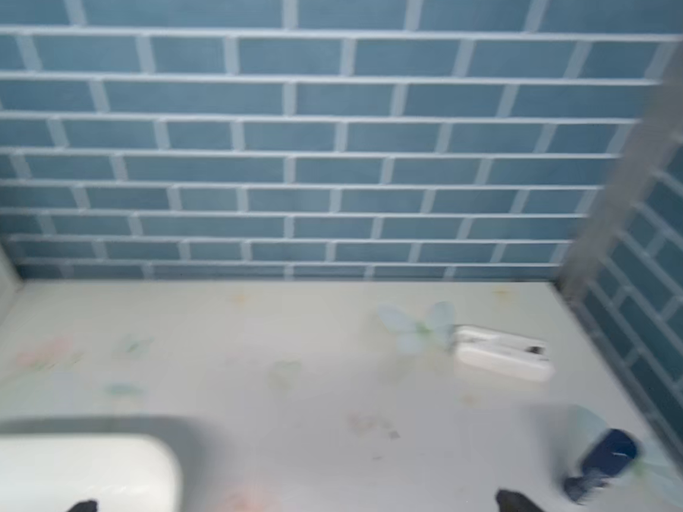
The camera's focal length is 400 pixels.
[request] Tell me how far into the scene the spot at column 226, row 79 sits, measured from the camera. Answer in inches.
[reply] 18.4 inches
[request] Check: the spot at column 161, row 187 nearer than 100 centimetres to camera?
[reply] Yes
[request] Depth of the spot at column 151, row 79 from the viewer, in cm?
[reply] 46.1 centimetres
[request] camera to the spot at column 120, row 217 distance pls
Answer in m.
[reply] 0.538 metres
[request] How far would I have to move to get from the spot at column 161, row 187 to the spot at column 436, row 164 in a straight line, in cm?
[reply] 36.5 centimetres
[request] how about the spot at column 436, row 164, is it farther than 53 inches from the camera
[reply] No
